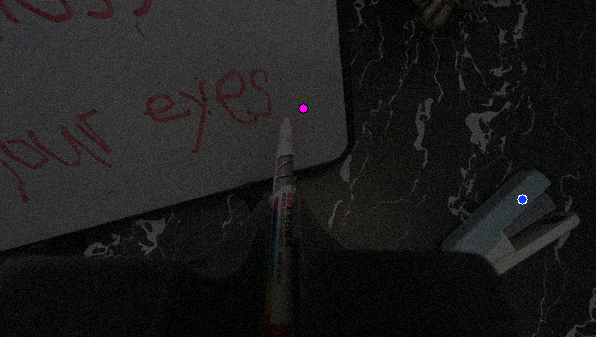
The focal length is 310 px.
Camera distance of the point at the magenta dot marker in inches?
approx. 8.0 inches
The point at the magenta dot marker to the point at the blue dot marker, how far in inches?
approx. 7.4 inches
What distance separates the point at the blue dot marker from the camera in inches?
approx. 9.4 inches
